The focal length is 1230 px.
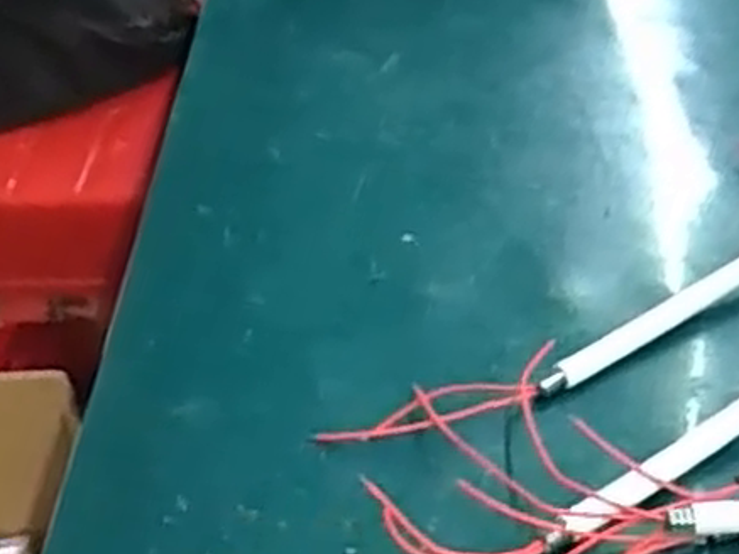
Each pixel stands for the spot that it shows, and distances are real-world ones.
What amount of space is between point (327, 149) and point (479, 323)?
0.118m

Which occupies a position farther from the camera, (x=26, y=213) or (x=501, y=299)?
(x=26, y=213)

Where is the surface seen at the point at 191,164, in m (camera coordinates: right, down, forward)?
(-0.066, -0.042, 0.458)

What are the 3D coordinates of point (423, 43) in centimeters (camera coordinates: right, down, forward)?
(2.2, -9.7, 51.0)

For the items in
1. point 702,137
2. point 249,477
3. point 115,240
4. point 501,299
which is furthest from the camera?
point 115,240

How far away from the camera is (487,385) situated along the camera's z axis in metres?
0.353

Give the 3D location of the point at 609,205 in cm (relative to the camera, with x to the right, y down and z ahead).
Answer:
(8.3, -2.5, 42.4)

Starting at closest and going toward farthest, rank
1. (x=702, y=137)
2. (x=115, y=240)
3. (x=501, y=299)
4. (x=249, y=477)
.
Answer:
(x=249, y=477), (x=501, y=299), (x=702, y=137), (x=115, y=240)

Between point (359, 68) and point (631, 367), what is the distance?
0.195 m

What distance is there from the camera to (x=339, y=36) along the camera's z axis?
521mm

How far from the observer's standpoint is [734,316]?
0.382 meters

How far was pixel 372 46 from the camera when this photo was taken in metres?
0.511

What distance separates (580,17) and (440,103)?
0.290 feet

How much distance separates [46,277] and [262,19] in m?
0.396

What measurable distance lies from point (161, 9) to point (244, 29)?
40.9cm

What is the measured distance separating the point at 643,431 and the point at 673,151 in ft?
0.470

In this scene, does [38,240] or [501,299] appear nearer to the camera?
[501,299]

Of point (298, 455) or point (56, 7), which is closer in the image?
point (298, 455)

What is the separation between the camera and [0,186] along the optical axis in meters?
0.863

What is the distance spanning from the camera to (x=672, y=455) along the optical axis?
32.5cm

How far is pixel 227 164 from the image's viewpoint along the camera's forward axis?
45.7 cm

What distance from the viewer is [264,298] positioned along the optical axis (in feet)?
1.316

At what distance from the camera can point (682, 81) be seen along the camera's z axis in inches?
19.08
